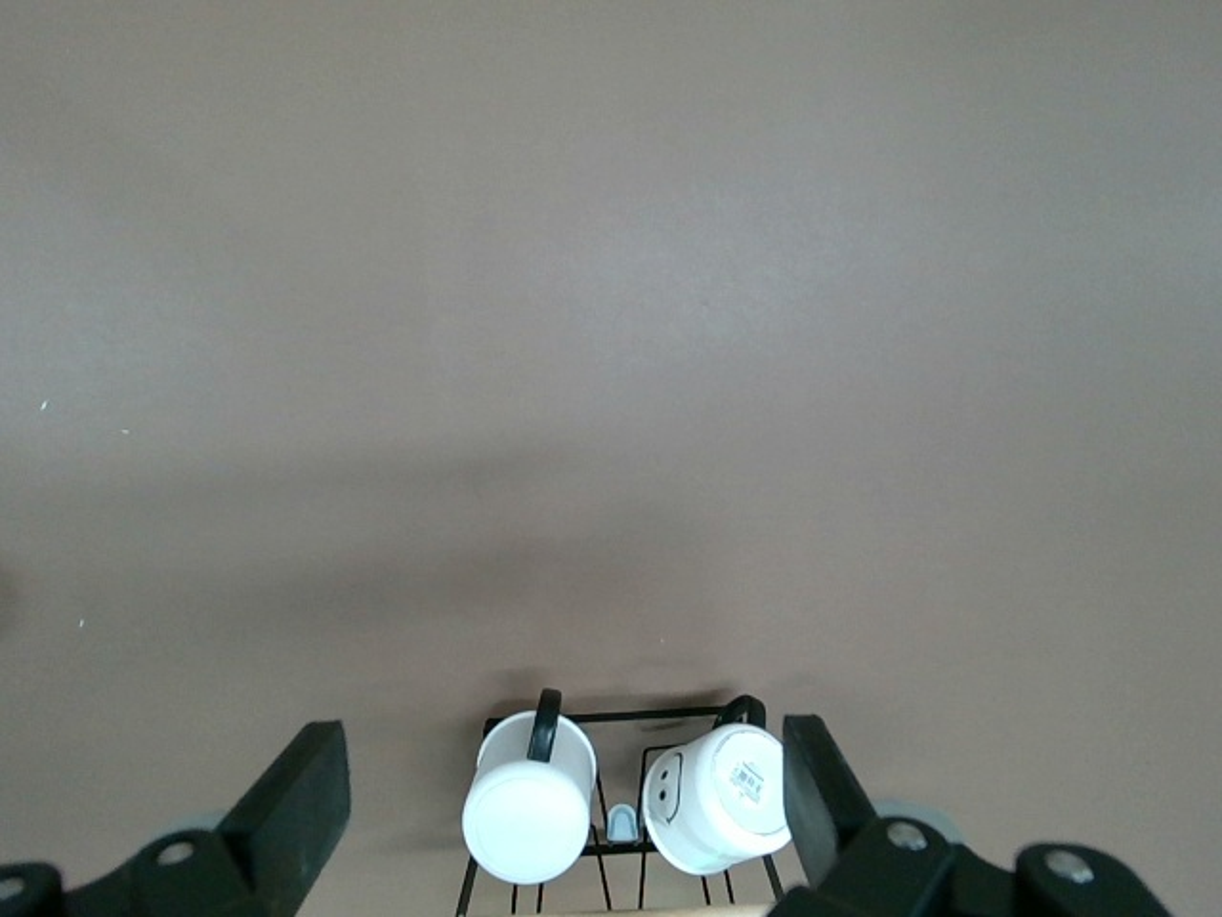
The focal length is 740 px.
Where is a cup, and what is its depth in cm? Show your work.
Location: (527, 801)
Opposite edges: (478, 771), (588, 802)
Size in pixels = √((588 - 478)² + (802 - 771)²) = 114 px
Physical size ≈ 8.0 cm
Distance from the camera = focal length · physical size / size in pixels = 740 · 8.0 / 114 = 51.9 cm
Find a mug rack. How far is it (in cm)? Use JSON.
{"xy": [745, 707], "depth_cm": 57.4}
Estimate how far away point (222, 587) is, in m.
0.624
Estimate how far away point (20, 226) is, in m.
0.572
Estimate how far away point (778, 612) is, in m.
0.640
